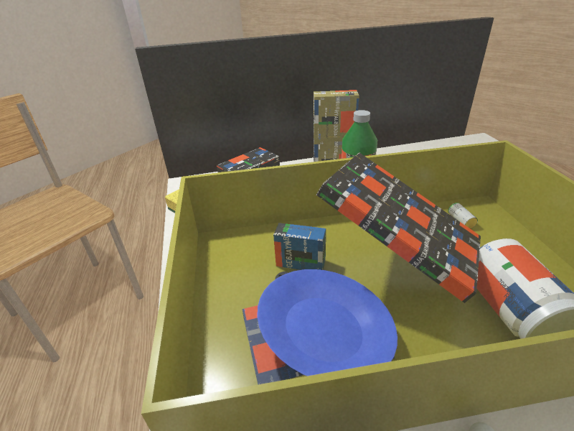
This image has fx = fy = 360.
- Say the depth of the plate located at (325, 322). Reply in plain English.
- Approximately 455 mm.
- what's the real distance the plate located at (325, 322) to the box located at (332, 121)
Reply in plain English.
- My estimate is 470 mm.
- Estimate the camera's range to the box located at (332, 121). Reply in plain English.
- It's 779 mm away.
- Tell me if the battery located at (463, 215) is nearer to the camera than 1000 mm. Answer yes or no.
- yes
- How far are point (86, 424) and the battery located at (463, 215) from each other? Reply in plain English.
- I'd say 1305 mm.
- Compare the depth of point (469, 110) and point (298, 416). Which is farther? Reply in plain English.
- Point (469, 110) sits farther back.
